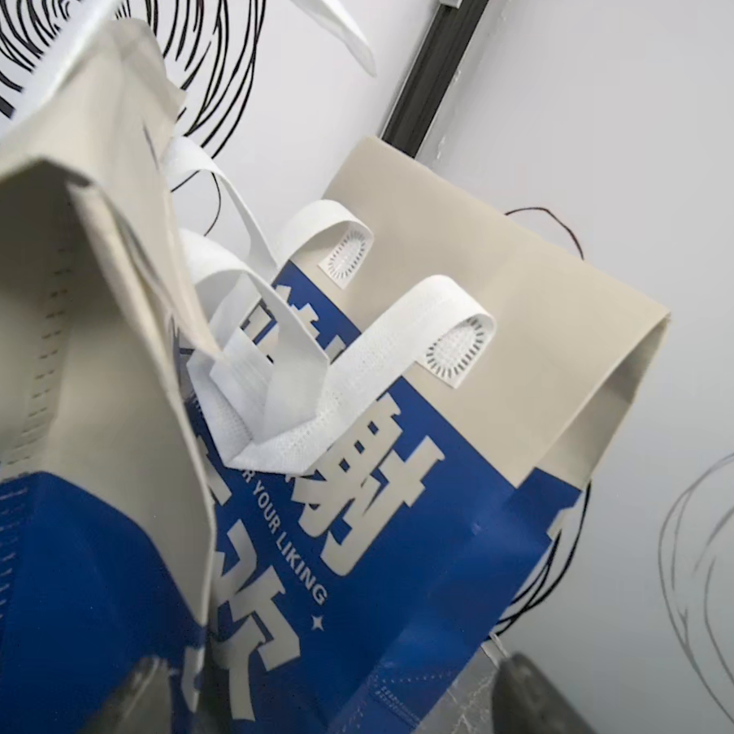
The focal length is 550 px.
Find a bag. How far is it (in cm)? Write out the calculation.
Location: (401, 471)
Edges: (214, 657), (482, 203)
Span in pixels = sqrt((482 - 214)^2 + (657 - 203)^2) = 527 px
Actual span: about 22.9 cm
Distance = focal length * actual span / span in pixels = 550 * 22.9 / 527 = 23.9 cm
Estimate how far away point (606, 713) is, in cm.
39.7
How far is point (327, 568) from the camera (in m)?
0.229
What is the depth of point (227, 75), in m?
0.473
